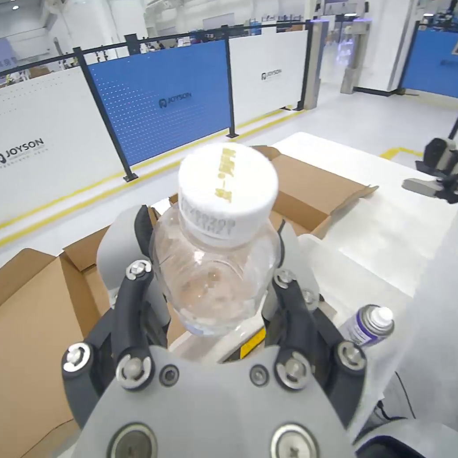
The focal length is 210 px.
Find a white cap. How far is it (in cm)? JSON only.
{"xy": [227, 183], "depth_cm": 7.6}
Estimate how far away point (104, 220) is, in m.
1.81
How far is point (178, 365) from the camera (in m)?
0.06
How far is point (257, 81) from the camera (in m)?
2.84
